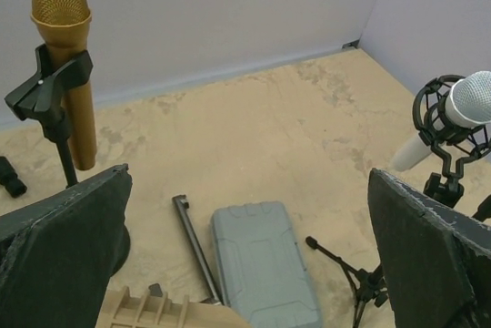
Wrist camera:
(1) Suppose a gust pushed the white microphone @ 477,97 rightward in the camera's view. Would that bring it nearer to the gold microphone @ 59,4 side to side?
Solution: No
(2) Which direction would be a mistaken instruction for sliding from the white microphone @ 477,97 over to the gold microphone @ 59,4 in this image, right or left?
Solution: Right
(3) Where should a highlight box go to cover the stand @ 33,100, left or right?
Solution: Left
